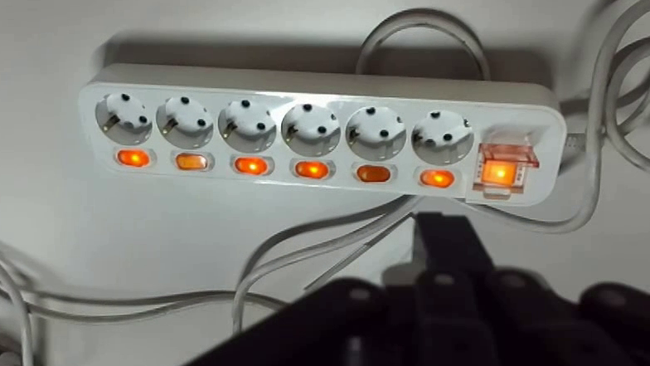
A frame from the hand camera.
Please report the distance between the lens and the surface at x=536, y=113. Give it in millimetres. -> 363mm
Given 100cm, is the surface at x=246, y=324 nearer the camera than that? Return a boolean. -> true
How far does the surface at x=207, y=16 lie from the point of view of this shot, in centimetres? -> 40.6cm
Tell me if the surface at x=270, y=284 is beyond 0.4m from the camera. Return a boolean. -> true
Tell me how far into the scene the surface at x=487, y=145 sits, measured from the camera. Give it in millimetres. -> 382mm
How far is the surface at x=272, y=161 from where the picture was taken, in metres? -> 0.412m
